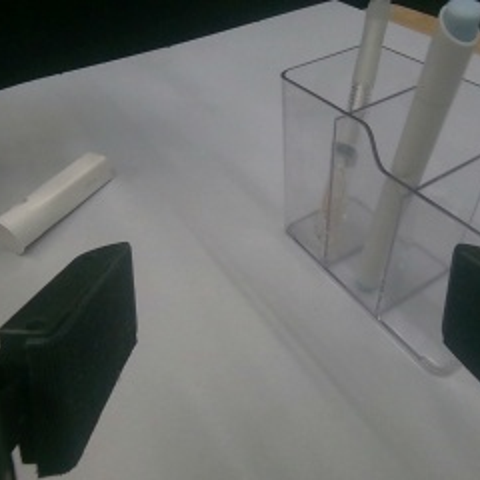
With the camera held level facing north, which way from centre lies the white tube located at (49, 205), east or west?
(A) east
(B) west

(B) west

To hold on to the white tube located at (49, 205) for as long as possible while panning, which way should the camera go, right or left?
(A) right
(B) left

(B) left

